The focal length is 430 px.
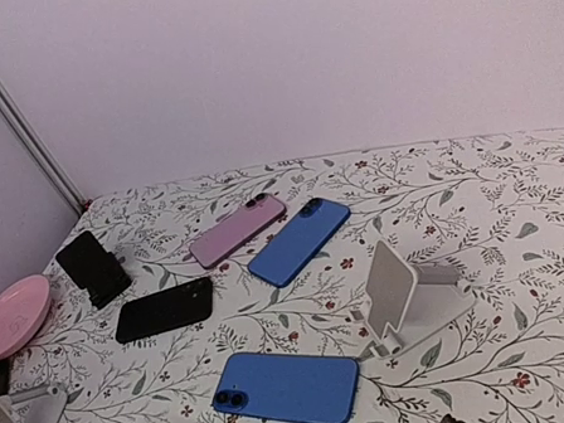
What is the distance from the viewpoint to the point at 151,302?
56.1 cm

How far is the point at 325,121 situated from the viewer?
0.652 m

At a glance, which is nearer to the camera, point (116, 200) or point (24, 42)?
point (24, 42)

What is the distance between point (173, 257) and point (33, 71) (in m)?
0.470

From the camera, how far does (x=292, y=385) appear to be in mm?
396

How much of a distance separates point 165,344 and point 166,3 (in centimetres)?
48.0

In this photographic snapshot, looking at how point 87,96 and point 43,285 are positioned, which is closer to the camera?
point 43,285

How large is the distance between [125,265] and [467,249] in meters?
0.512

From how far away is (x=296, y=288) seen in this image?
500 millimetres

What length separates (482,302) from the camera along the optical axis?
39.4cm

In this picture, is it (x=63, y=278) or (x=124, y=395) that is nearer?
(x=124, y=395)

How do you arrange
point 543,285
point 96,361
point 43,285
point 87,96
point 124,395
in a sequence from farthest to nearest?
point 87,96, point 43,285, point 96,361, point 124,395, point 543,285

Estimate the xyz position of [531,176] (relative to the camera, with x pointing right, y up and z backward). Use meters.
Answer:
(0.323, 0.048, -0.491)

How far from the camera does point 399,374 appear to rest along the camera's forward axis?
14.65 inches

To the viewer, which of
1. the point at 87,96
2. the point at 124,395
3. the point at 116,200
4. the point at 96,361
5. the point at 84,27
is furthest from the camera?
the point at 116,200

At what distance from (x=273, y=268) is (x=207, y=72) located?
1.068 feet

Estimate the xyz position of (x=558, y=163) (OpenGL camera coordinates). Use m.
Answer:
(0.368, 0.068, -0.490)

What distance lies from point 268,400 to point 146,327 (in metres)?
0.219

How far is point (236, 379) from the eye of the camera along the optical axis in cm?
42.2

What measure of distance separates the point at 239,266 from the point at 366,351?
22.5 cm

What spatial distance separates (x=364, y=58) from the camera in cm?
56.5

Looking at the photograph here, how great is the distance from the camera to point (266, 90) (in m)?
0.638

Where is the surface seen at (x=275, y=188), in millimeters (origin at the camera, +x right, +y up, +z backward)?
(-11, 36, -672)
